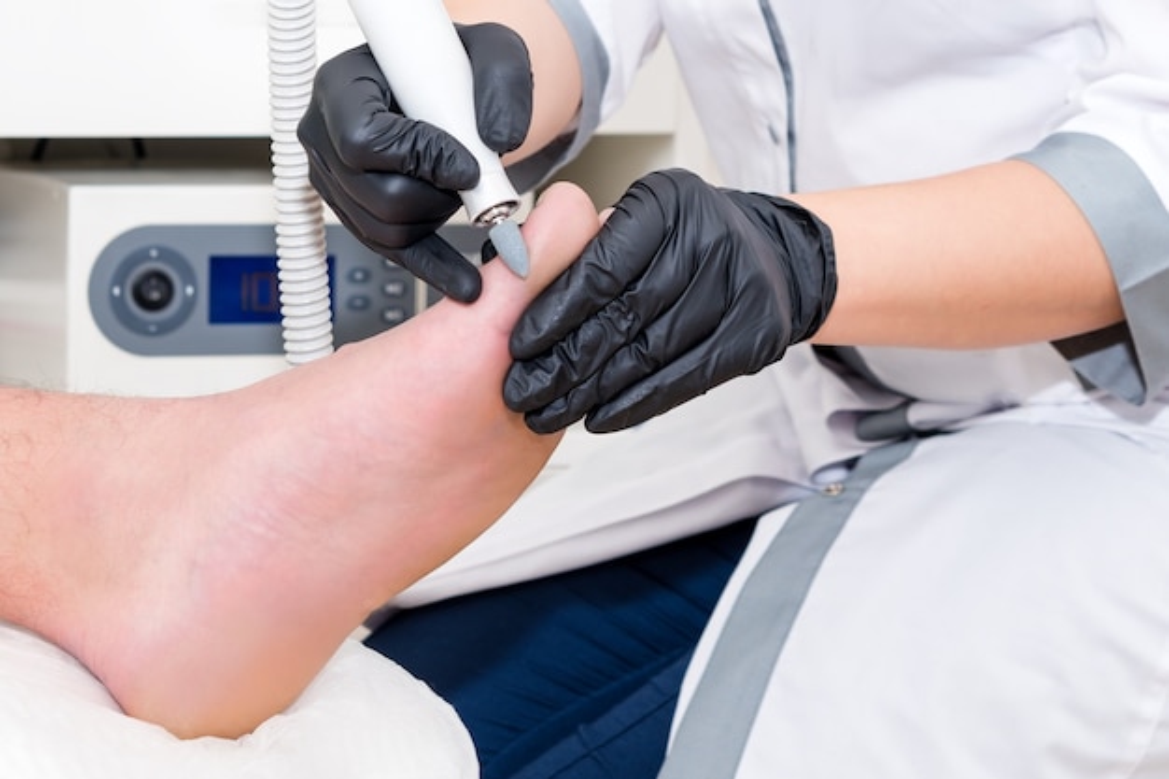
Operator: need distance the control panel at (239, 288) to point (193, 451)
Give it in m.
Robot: 0.432 meters.
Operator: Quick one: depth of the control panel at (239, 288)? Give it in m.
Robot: 1.412 meters.
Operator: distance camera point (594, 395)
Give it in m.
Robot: 0.948 meters.
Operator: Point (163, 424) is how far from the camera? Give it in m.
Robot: 1.004 meters.
